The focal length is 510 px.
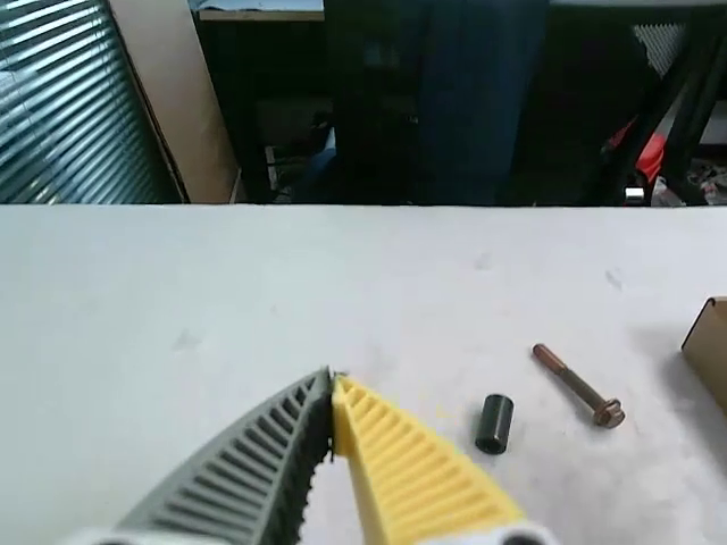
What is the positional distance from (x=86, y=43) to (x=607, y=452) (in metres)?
1.178

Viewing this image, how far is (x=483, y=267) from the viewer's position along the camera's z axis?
45.6 centimetres

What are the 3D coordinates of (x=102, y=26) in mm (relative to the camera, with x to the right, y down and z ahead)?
(-563, -530, 1104)

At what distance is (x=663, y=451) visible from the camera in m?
0.305

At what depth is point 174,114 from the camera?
1439mm

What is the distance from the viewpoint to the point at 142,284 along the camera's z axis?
0.447 meters

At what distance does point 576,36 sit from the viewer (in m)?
0.547

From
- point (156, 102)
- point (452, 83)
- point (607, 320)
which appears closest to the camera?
point (607, 320)

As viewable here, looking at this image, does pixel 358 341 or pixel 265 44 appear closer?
pixel 358 341

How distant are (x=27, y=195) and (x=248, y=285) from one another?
2.135 ft

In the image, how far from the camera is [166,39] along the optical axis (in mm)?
1410

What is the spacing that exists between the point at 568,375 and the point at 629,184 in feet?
1.897

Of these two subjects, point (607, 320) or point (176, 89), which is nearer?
point (607, 320)

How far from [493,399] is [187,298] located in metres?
0.259

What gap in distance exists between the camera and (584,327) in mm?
392

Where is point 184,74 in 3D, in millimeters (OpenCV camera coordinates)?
(-536, -591, 1528)

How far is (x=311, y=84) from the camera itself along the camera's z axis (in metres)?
1.937
